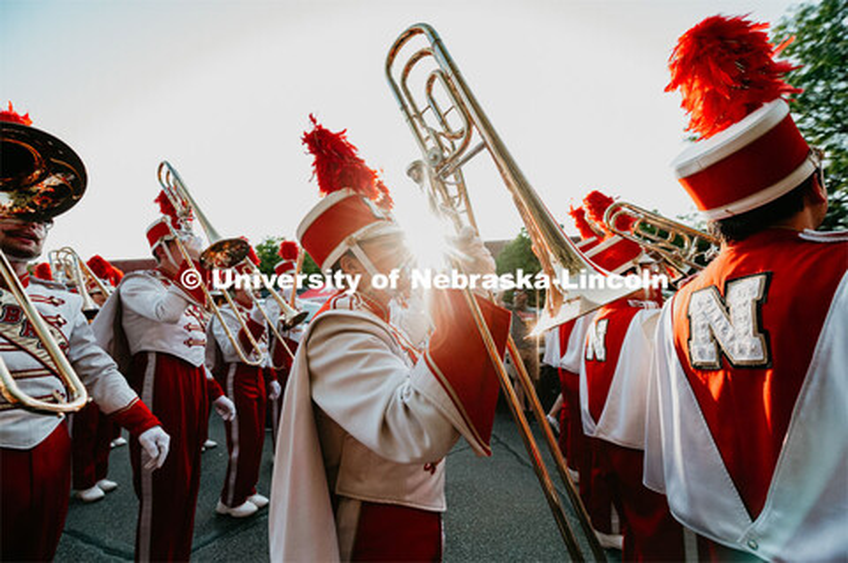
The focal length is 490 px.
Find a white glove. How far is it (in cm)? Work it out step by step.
Position in the image: (472, 253)
Opposite edges: (460, 232), (488, 272)
Size in pixels = √((488 − 460)² + (272 − 232)²) = 49 px
Actual size ≈ 9.4 cm
Depth = focal length × actual size ÷ size in pixels = 490 × 9.4 ÷ 49 = 94.0 cm
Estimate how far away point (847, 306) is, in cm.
84.0
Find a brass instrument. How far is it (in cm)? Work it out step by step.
Position in the image: (209, 256)
Opposite edges: (166, 161), (258, 364)
Size in pixels = √((258 − 166)² + (364 − 161)²) = 223 px
Actual size ≈ 89.6 cm
Depth = focal length × actual size ÷ size in pixels = 490 × 89.6 ÷ 223 = 196.9 cm
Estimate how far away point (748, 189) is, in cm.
105.5
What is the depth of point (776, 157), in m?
1.03
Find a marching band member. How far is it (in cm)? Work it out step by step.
Position in the image: (242, 399)
Opposite edges: (239, 265), (242, 516)
Size in pixels = √((242 − 239)² + (516 − 265)²) = 251 px
Actual size ≈ 135.7 cm
Depth = focal length × actual size ÷ size in pixels = 490 × 135.7 ÷ 251 = 264.9 cm
